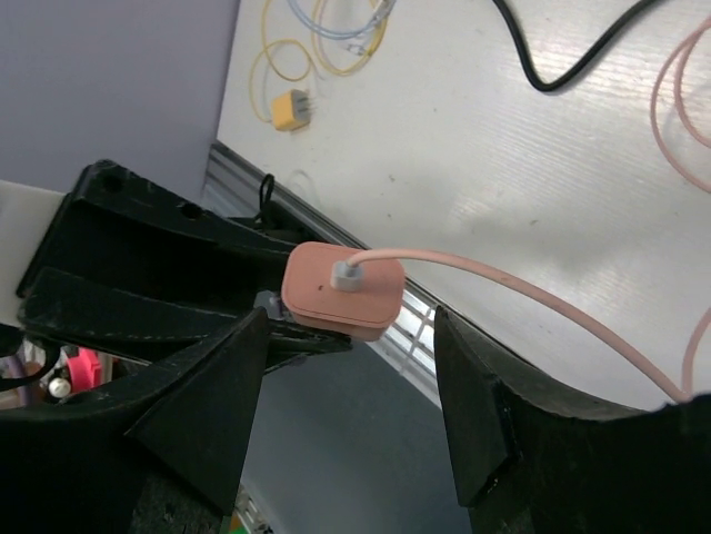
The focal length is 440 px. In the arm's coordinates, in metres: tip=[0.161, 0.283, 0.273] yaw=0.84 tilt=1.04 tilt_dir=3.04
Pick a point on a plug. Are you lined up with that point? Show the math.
Plug: at (359, 306)
Going straight down, the gripper lands at: (361, 316)
Gap right in the picture ≈ -0.003 m
Gap up in the picture ≈ 0.003 m
Picture right, in the arm's axes = (cos(yaw), sin(yaw)) = (cos(0.84), sin(0.84)) = (0.667, 0.745)
Picture up, in the arm's axes = (-sin(yaw), cos(yaw)) = (-0.745, 0.667)
Move = gap right * picture right + gap up * picture up = -0.003 * (0.667, 0.745) + 0.003 * (-0.745, 0.667) = (-0.004, 0.000) m
Goal = tip + move = (0.161, 0.283) + (-0.004, 0.000) = (0.157, 0.283) m
Distance to move = sqrt((-0.004)^2 + 0.000^2) = 0.004 m
Lined up (within 0.02 m)? 0.004 < 0.02, so yes
